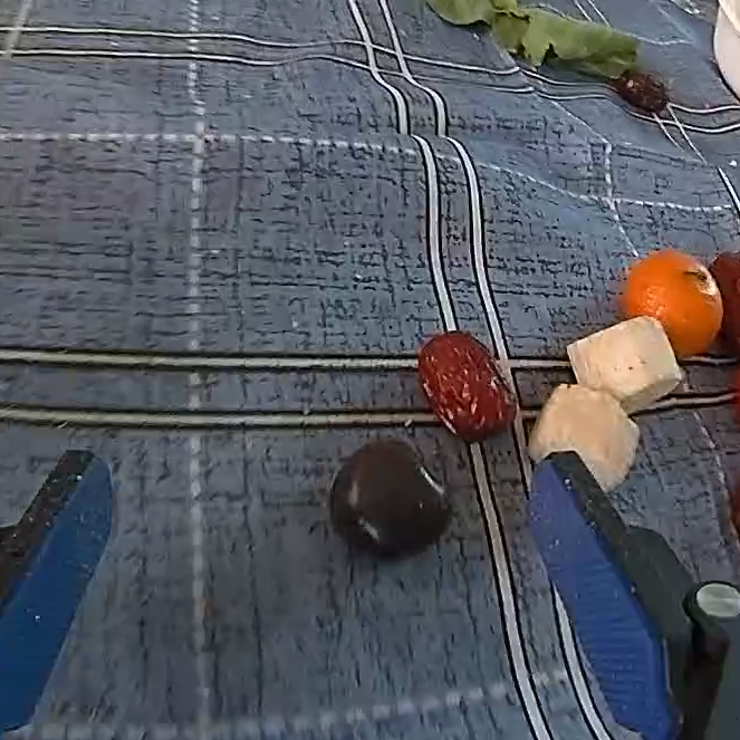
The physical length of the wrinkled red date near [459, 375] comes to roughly 29 mm.
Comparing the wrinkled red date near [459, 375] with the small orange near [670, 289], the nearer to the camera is the wrinkled red date.
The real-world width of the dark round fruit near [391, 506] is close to 23 mm.
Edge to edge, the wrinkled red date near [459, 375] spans 19 mm.
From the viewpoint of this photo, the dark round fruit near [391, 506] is 138 mm away.
